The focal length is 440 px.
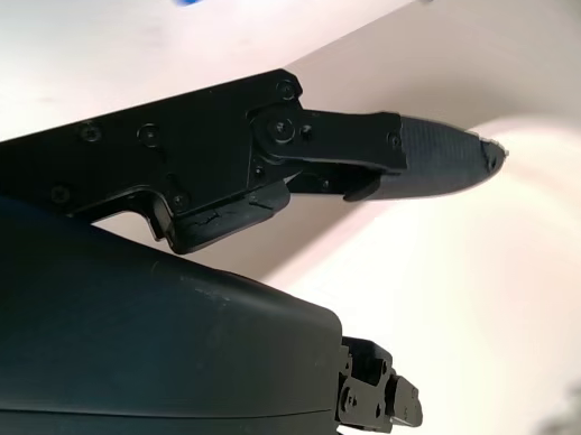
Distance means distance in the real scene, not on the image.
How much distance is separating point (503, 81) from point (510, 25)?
0.279 feet

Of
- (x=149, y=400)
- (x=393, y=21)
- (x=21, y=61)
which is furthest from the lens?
(x=393, y=21)

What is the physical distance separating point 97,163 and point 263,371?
0.143ft

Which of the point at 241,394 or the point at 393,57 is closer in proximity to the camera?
the point at 241,394

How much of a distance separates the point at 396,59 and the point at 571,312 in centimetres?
49.0

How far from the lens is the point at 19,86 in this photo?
12.86 inches

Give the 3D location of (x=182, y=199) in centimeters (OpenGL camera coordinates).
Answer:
(-1.8, 0.3, -7.6)

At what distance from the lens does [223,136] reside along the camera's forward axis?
0.263 feet

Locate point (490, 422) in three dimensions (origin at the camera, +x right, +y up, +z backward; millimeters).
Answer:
(305, -312, -663)

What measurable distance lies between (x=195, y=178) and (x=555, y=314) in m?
0.761

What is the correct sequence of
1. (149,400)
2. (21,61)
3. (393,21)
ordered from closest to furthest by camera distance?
(149,400) < (21,61) < (393,21)

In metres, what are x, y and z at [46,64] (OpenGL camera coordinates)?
(-0.178, 0.112, -0.324)

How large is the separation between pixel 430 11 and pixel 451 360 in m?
0.495

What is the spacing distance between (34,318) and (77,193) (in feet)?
0.072

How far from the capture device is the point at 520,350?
66.5 cm

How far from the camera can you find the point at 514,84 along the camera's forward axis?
63.5 cm

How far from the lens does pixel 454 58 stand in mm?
607

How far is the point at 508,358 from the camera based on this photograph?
2.165 ft

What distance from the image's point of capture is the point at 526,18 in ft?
2.075

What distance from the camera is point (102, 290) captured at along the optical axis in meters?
0.059

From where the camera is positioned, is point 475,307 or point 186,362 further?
point 475,307

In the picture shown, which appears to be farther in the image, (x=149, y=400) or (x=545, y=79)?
(x=545, y=79)

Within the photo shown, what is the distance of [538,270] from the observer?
662 millimetres
